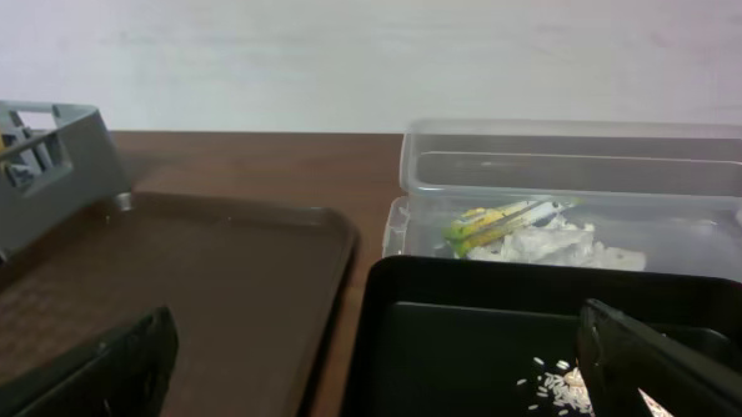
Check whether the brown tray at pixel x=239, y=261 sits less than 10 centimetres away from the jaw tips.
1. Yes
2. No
2
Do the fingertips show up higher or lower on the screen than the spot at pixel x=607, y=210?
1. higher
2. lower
2
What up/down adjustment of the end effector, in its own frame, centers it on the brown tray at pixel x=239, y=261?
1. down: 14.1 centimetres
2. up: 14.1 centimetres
1
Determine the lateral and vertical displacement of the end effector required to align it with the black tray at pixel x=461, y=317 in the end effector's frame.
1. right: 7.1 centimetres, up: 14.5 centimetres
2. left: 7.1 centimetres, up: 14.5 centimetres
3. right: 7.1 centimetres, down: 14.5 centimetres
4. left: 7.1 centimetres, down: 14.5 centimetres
3
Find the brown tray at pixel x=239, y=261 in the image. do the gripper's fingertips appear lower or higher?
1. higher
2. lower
2
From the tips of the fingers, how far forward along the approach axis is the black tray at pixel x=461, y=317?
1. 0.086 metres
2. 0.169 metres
2
